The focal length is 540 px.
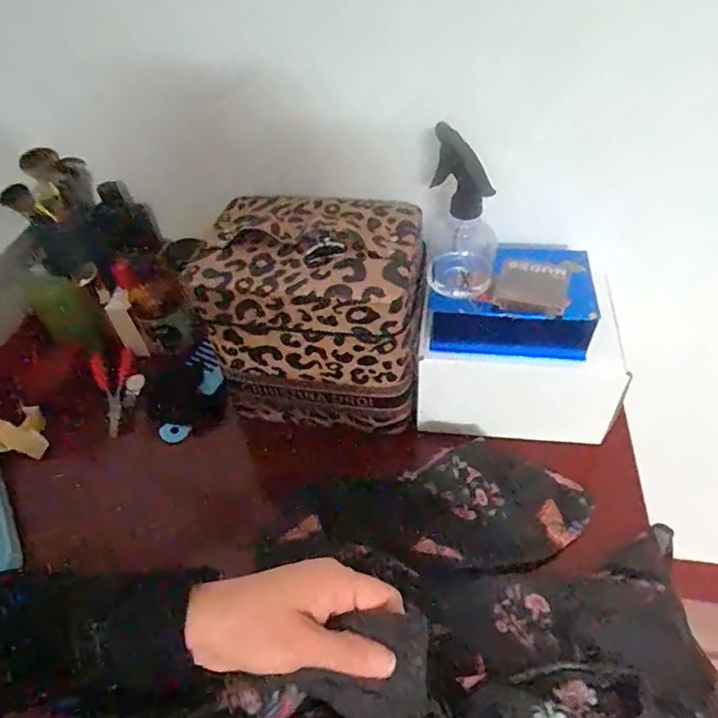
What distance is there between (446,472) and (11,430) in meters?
0.560

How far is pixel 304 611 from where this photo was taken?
0.293 m

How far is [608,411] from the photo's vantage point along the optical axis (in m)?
0.625

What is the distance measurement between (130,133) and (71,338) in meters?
0.291

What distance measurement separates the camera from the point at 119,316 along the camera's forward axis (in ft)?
2.520

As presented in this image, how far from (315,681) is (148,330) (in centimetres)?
57.2

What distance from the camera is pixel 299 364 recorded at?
0.618 m

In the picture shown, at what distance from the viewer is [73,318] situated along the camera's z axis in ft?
2.502

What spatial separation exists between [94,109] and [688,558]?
136.0cm

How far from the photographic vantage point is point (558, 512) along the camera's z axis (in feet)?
1.984

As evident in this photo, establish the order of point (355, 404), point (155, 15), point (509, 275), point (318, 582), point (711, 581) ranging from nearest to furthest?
point (318, 582) < point (155, 15) < point (509, 275) < point (355, 404) < point (711, 581)

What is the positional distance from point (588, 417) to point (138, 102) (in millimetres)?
638

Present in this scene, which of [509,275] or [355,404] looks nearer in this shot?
[509,275]

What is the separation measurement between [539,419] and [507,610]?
0.232 m

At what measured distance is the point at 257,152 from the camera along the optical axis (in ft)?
2.521

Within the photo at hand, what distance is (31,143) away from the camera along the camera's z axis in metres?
0.692

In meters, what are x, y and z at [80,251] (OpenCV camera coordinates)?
(-0.390, -0.150, 0.760)

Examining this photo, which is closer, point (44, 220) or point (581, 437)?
point (581, 437)

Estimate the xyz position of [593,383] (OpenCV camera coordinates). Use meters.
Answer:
(0.263, 0.028, 0.609)

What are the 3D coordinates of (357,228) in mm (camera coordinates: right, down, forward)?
(-1, -140, 583)

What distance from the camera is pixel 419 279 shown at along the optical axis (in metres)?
0.584

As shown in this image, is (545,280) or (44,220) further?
(44,220)

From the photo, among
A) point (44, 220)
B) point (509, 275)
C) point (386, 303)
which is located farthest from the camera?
point (44, 220)
